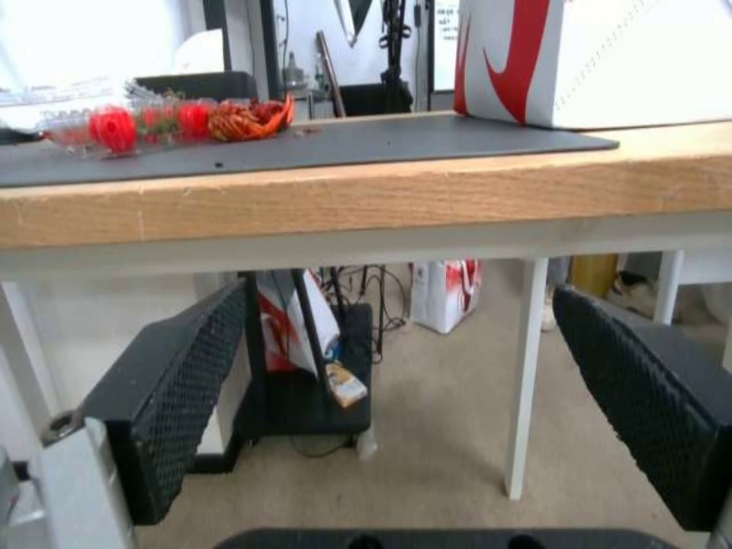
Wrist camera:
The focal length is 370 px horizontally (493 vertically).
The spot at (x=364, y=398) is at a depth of 1.165 meters.
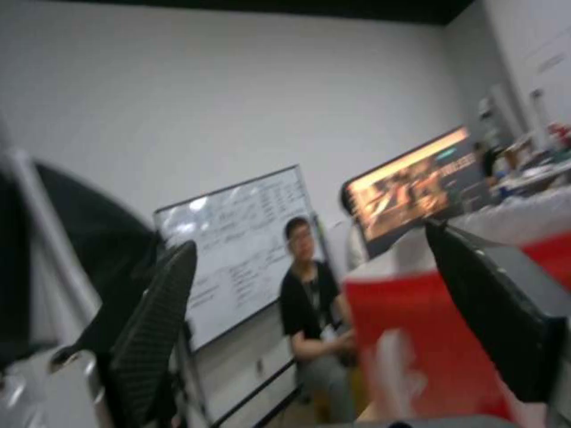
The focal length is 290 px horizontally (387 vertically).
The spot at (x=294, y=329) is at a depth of 1.788 meters.
